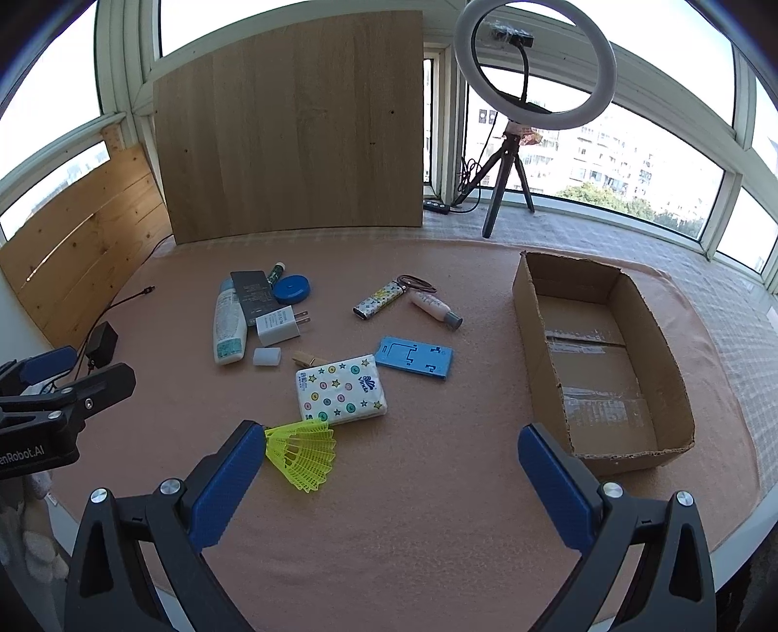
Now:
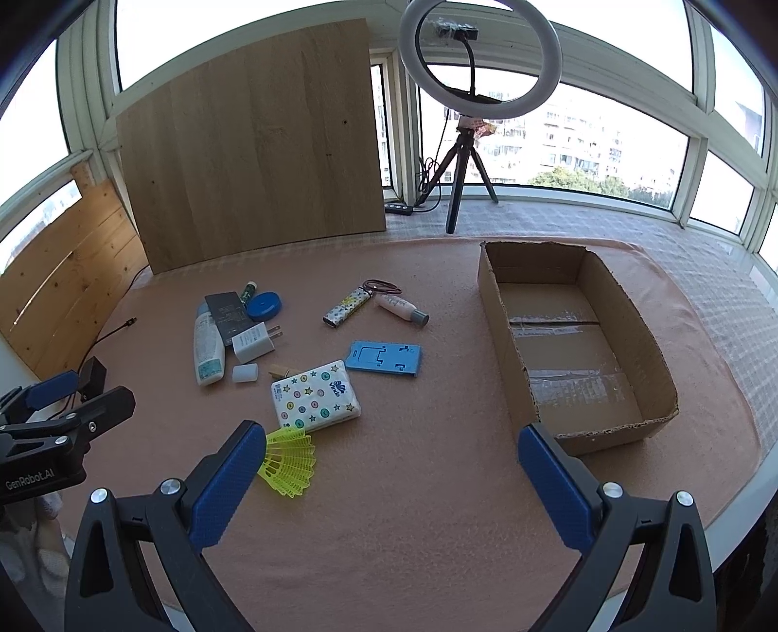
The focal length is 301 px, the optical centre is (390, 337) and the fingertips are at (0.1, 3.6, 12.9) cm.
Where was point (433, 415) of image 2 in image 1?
[459, 421]
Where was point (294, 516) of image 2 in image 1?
[307, 511]
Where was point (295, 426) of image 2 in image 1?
[318, 418]
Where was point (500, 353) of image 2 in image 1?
[531, 365]
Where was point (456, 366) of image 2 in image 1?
[486, 374]
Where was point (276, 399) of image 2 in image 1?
[301, 388]
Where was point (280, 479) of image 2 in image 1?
[296, 471]
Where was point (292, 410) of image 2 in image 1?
[317, 401]
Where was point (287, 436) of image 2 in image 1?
[307, 428]
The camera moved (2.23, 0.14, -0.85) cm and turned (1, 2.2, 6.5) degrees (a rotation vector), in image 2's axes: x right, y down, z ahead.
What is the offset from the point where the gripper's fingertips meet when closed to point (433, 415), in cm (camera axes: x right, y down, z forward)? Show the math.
In image 1: (459, 421)
Lens distortion: too large to triangulate
Estimated depth ≈ 27.5 cm
Right of the camera ≈ 4.0 cm
Down from the camera ≈ 7.4 cm
From the fingertips = (right, down, depth) - fingertips = (4.0, 7.4, 27.5) - (0.1, 3.6, 12.9) = (3.9, 3.8, 14.6) cm
Between the fingers? no
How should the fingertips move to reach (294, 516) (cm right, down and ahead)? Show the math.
In image 1: (307, 511)
Lens distortion: too large to triangulate
Estimated depth ≈ 21.7 cm
Right of the camera ≈ -8.3 cm
Down from the camera ≈ 15.4 cm
From the fingertips = (right, down, depth) - fingertips = (-8.3, 15.4, 21.7) - (0.1, 3.6, 12.9) = (-8.4, 11.8, 8.8) cm
Between the fingers? no
